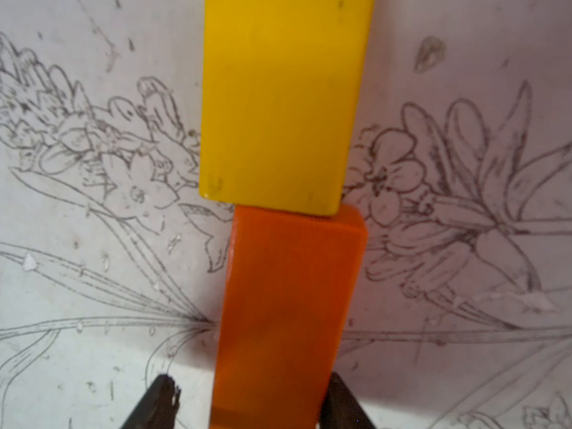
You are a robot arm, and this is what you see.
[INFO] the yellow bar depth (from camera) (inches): 2.5
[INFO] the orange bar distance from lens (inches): 3.1
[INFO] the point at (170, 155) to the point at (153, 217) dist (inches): 0.7
